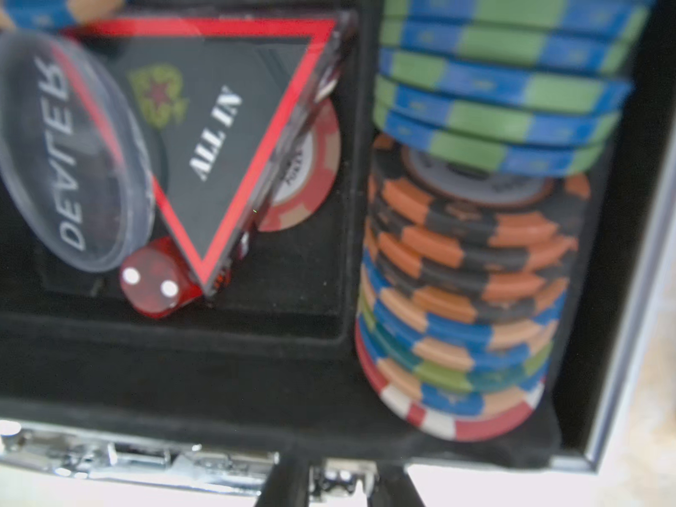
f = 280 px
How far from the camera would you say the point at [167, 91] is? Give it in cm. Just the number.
6.5
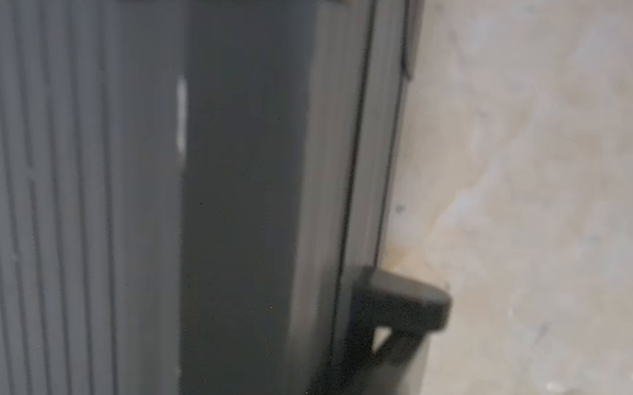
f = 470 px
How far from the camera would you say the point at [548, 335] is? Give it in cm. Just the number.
13.8
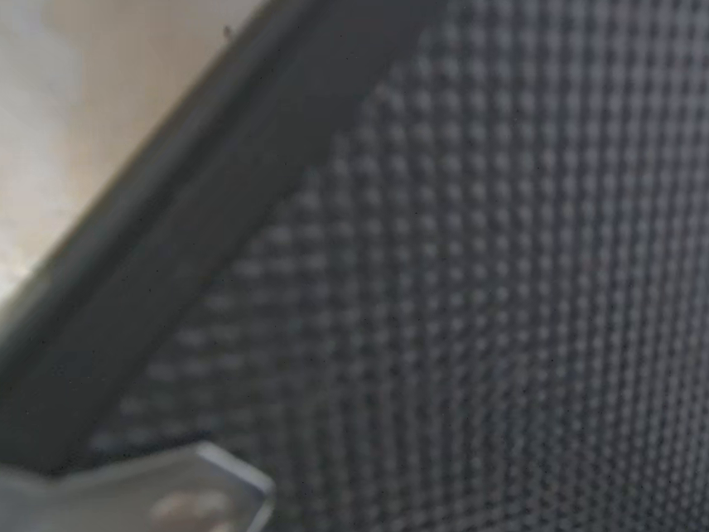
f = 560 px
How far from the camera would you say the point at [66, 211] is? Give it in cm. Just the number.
9.2
